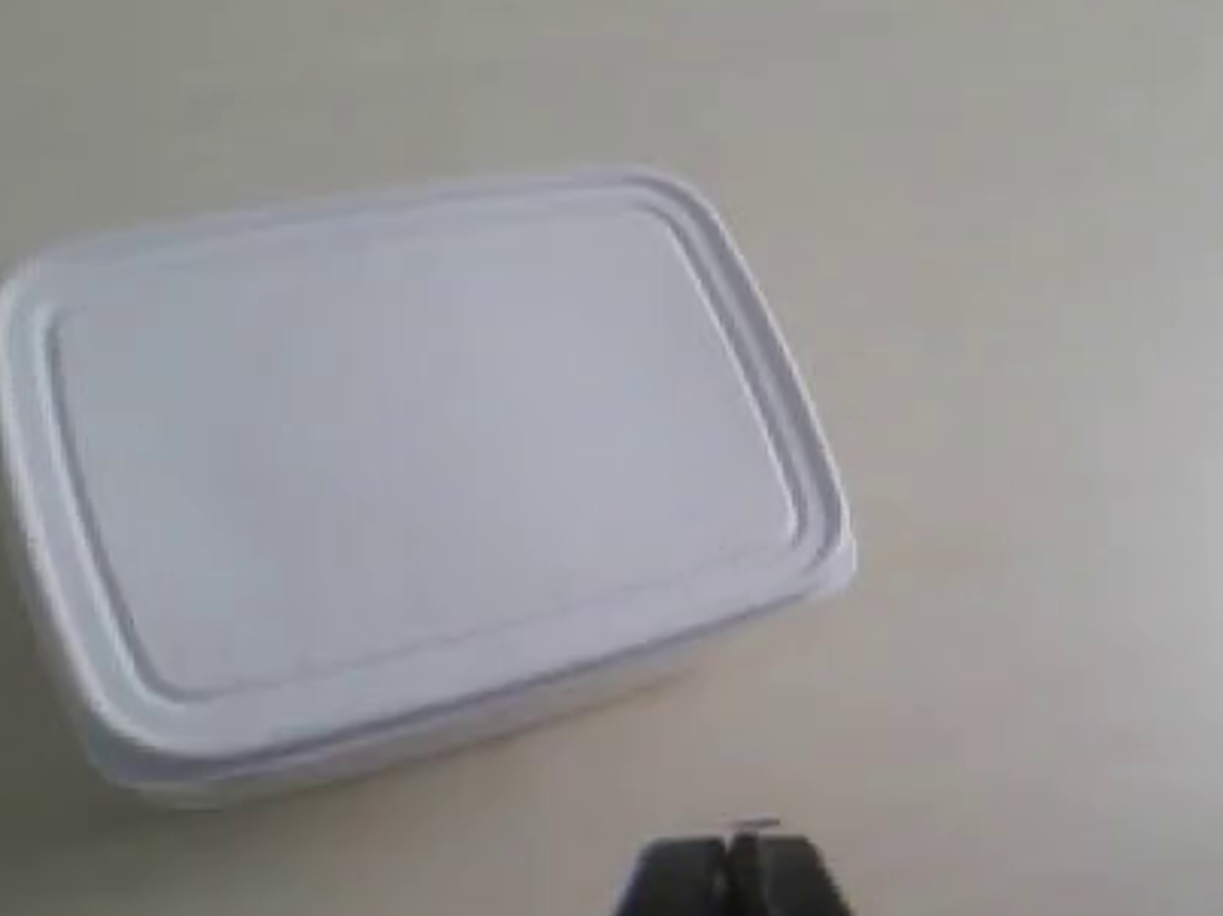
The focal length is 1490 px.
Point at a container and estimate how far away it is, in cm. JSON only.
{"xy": [402, 471], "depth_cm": 34.1}
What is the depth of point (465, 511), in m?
0.342
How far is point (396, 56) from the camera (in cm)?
46.8
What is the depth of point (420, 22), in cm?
47.6
